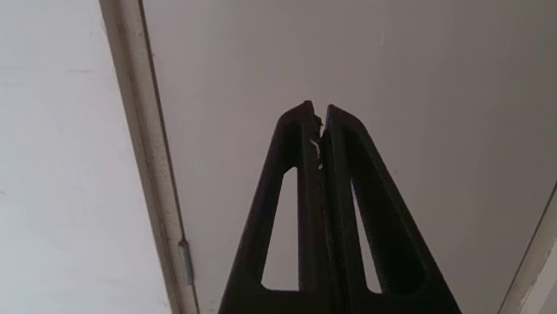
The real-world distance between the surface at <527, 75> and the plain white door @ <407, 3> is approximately 0.16 m.
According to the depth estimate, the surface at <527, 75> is 0.61 m from the camera.
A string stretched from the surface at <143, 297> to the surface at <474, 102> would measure 0.61 m.
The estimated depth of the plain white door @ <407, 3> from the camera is 0.57 m.
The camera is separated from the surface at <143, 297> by 0.93 m.
